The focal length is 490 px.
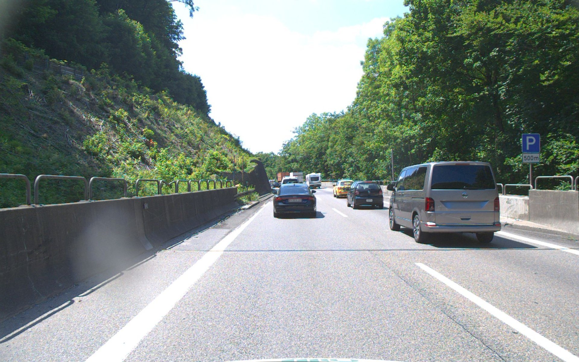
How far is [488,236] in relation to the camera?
11920 millimetres

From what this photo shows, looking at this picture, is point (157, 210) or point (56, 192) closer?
point (157, 210)

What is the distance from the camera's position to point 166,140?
46033 millimetres

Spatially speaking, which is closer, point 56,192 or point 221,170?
point 56,192

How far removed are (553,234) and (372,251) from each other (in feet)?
20.9

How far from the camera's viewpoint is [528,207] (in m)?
15.9

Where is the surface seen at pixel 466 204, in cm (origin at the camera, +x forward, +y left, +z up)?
(1097, -388, -56)

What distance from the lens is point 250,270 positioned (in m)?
8.50

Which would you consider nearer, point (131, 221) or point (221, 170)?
point (131, 221)

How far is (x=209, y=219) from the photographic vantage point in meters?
19.0

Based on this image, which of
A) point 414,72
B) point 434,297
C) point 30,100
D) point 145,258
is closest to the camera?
point 434,297

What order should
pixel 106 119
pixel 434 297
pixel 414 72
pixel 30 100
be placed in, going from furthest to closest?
pixel 106 119, pixel 30 100, pixel 414 72, pixel 434 297

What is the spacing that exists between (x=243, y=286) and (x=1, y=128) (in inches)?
944

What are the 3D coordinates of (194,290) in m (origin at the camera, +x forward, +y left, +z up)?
(6.92, 1.42, -1.52)

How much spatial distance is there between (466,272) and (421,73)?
23.5 meters

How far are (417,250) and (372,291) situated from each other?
163 inches

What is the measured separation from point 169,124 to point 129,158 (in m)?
16.5

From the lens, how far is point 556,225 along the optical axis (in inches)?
557

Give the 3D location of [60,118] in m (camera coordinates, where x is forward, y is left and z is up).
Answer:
(34.09, 16.40, 4.00)

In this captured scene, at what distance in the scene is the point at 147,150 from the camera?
4014cm

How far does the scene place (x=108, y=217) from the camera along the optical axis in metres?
8.99

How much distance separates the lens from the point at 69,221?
736 cm

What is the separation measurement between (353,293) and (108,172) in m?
22.8
